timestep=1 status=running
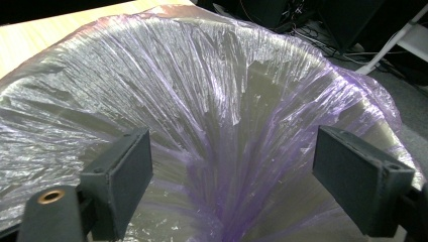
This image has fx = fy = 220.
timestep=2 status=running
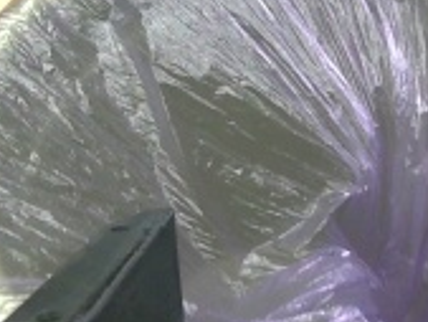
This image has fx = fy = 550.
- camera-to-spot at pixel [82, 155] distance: 160 millimetres
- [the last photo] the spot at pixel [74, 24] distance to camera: 173 millimetres
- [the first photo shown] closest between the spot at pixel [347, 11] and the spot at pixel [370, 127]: the spot at pixel [370, 127]
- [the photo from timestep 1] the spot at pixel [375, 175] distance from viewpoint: 65 millimetres
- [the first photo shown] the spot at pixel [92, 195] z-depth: 59 millimetres
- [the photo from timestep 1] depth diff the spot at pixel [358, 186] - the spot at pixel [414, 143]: -1239 millimetres
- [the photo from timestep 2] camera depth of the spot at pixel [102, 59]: 174 millimetres
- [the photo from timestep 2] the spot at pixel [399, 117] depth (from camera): 197 millimetres
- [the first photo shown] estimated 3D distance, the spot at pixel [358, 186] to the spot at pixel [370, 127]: 80 millimetres
